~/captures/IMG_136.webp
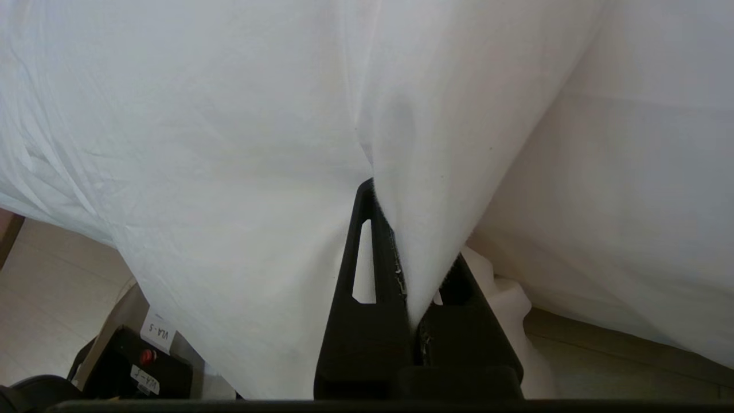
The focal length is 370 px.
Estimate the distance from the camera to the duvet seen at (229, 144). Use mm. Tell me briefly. Around 182 millimeters.
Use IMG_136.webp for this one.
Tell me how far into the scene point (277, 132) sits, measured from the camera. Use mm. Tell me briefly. 166 millimeters.
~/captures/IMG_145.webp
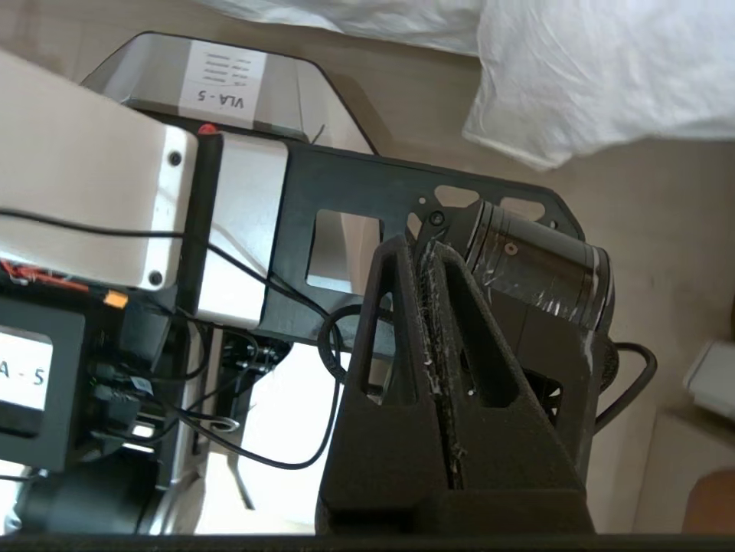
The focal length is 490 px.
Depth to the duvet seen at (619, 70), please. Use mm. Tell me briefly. Looks like 451 millimeters.
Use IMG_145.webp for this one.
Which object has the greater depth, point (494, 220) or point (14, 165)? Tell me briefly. Point (14, 165) is the farther one.
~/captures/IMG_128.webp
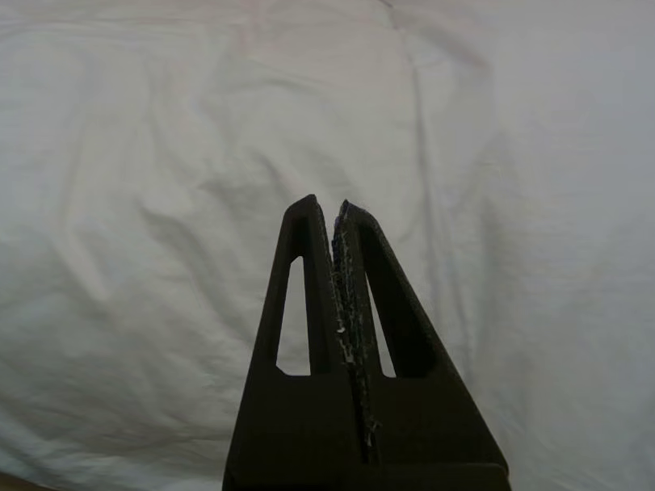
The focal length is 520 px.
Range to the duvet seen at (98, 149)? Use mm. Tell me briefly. I'd estimate 440 millimeters.
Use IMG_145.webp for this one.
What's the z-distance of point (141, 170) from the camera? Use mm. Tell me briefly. I'd estimate 366 millimeters.
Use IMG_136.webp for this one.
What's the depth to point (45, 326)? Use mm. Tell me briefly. 1484 millimeters, roughly.
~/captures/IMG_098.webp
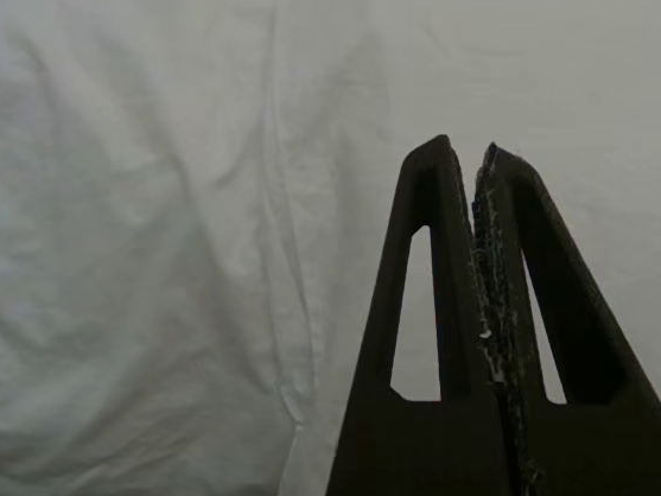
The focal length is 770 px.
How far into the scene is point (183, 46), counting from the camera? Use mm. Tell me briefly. Estimated at 428 millimeters.
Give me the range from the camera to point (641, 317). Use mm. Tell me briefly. 377 millimeters, roughly.
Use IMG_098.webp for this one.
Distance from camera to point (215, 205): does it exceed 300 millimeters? Yes.
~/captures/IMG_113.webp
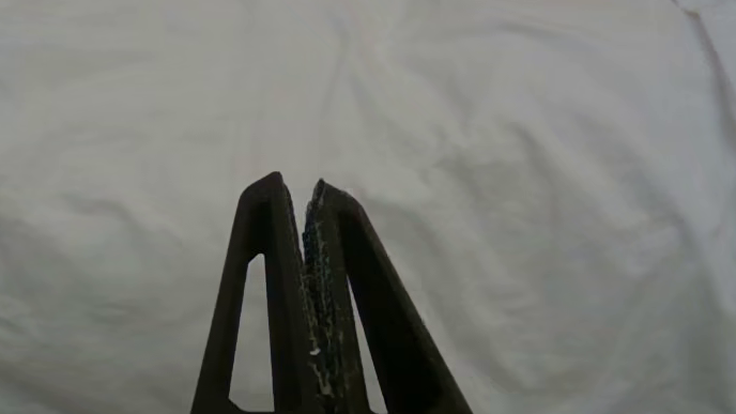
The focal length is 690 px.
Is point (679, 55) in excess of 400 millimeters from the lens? Yes.
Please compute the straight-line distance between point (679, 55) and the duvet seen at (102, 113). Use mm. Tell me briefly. That's roughly 382 millimeters.
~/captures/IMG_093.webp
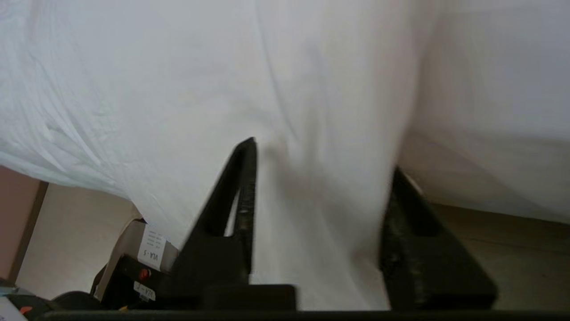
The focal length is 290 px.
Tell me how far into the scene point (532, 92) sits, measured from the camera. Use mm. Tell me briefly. It's about 126 millimeters away.
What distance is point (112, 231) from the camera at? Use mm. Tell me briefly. Its depth is about 1378 millimeters.
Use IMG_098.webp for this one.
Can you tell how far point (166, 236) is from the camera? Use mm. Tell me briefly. Close to 423 millimeters.
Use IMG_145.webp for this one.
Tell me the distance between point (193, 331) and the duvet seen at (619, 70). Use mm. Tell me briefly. Somewhere around 460 millimeters.
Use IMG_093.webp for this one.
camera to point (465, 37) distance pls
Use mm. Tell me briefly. Point (465, 37) sits about 127 millimeters away.
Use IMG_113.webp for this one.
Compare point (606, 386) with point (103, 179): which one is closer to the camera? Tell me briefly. Point (103, 179) sits closer.
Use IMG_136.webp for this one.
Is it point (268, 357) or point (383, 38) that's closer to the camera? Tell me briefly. point (383, 38)
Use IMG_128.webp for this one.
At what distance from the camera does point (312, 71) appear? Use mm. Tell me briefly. It's 488 millimeters away.
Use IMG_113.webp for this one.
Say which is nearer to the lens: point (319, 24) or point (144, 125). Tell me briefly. That's point (144, 125).
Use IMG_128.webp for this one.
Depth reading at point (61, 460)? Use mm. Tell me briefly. 500 millimeters from the camera.
